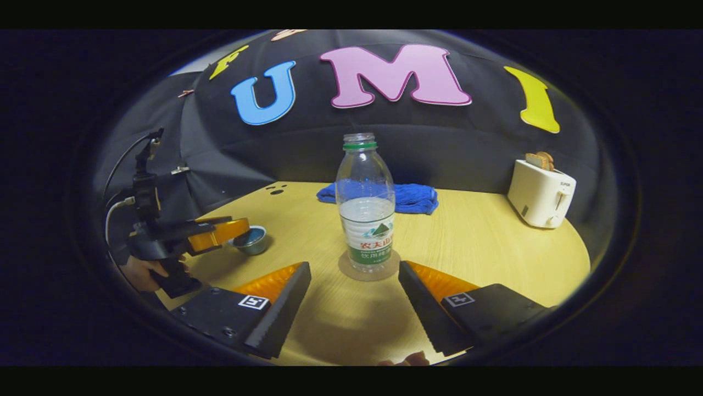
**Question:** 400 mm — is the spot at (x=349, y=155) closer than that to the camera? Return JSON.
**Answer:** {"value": true}

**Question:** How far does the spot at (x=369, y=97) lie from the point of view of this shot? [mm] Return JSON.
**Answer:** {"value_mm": 340}

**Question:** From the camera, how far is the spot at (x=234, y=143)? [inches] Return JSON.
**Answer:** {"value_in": 19.7}

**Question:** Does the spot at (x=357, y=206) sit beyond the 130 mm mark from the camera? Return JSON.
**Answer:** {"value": true}

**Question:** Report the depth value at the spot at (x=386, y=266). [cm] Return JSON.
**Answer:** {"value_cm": 23.9}

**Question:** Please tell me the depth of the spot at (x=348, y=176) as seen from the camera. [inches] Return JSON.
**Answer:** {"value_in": 6.6}

